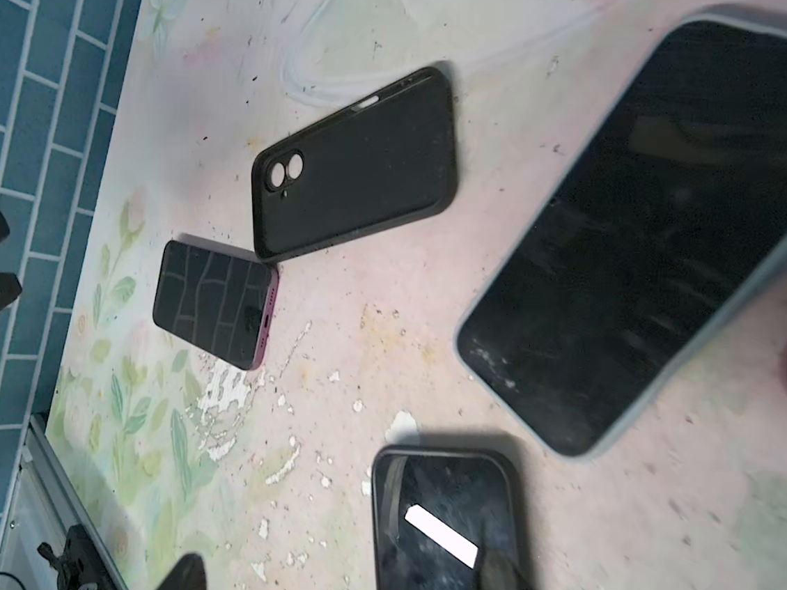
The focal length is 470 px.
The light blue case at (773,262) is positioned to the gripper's right.
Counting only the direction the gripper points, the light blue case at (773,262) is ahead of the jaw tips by 7 cm.
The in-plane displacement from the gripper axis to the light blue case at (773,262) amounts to 14 cm right and 3 cm up.
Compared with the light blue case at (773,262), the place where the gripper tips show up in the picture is lower.
